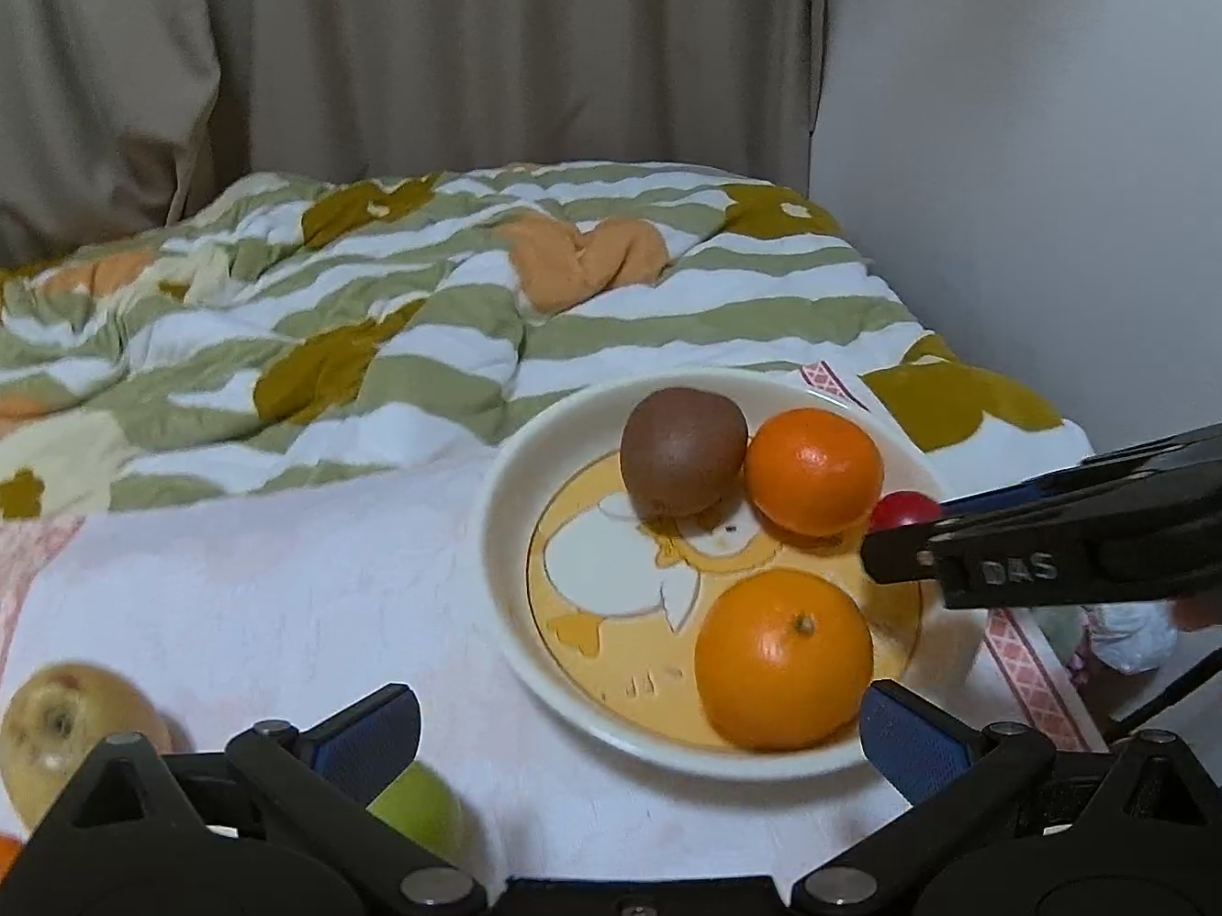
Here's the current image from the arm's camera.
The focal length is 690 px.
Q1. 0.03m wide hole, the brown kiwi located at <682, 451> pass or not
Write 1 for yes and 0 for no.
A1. 0

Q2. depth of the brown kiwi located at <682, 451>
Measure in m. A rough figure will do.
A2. ~0.27m

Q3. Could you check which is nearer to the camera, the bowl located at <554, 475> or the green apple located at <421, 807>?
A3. the green apple

